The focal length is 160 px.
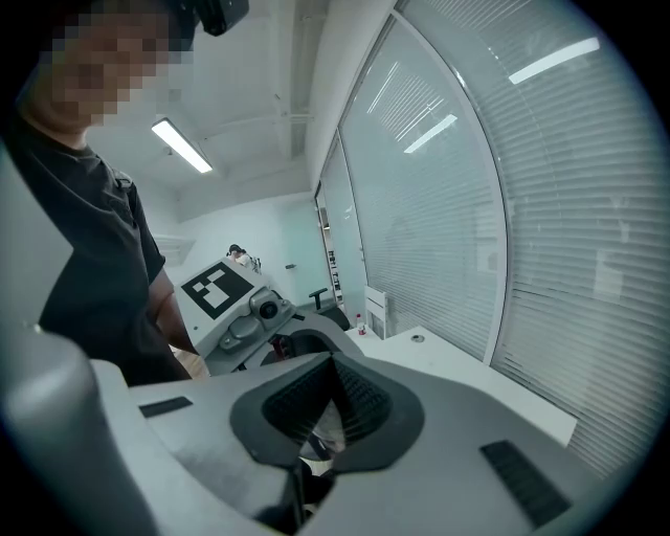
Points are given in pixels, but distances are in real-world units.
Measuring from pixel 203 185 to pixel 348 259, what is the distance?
3406 mm

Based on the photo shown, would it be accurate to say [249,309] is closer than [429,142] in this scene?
Yes

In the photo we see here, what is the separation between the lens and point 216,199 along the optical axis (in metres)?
2.624

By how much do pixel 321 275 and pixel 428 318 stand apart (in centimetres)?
253.4

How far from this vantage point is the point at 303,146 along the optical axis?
266.0 centimetres

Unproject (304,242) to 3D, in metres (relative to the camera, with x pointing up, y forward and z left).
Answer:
(0.524, 3.007, 0.600)

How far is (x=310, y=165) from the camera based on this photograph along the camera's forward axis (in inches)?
99.81

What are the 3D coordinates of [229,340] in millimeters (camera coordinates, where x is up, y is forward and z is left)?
(-61, 115, 90)

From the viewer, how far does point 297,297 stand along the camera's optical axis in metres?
3.092

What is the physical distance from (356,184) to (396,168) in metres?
0.493

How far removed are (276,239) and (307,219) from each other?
0.702 metres

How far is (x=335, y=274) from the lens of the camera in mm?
3147

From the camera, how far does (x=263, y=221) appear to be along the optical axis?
2.847 metres

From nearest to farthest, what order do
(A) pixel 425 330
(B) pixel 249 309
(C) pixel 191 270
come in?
(B) pixel 249 309 < (A) pixel 425 330 < (C) pixel 191 270

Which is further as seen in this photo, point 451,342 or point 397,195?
point 397,195

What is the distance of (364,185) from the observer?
102.8 centimetres

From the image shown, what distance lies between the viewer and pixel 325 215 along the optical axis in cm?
297.4

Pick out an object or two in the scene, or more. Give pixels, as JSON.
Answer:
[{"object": "pale lid", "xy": [322, 431]}, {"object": "window blinds", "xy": [565, 220]}]
